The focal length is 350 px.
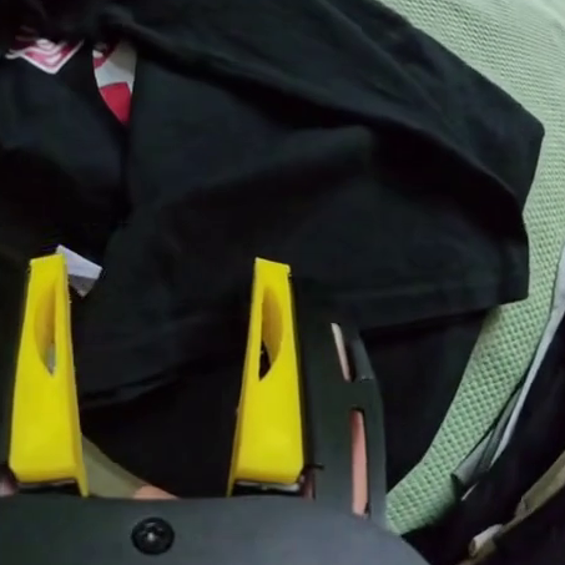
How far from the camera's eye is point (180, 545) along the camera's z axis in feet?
0.14

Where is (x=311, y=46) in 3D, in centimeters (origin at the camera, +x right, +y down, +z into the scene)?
(2.9, -15.5, 20.7)

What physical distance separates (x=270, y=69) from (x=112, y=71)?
0.332 ft

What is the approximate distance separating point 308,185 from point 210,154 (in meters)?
0.06

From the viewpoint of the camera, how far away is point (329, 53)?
0.690 ft

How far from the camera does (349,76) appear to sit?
21.3cm

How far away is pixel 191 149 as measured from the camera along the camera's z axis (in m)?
0.19

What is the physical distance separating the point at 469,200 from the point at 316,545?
0.25 m

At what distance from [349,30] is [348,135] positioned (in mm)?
86

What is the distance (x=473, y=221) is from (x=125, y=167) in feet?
0.77

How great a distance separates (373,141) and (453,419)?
20.6cm

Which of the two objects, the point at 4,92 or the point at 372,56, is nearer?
the point at 4,92

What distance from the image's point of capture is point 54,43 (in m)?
0.17

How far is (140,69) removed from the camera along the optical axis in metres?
0.18

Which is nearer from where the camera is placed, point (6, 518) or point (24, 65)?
point (6, 518)

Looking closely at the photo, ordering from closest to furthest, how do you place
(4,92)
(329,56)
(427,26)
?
(4,92), (329,56), (427,26)

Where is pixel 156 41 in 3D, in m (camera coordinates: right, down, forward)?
(-0.068, -0.152, 0.177)

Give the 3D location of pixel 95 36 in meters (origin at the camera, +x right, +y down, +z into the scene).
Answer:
(-0.112, -0.167, 0.173)

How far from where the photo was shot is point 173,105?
184 millimetres

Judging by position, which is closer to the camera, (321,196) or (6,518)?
(6,518)

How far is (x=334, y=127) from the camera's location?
20.9 centimetres

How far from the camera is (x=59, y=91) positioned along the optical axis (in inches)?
6.51

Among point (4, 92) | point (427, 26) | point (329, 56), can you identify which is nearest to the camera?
point (4, 92)
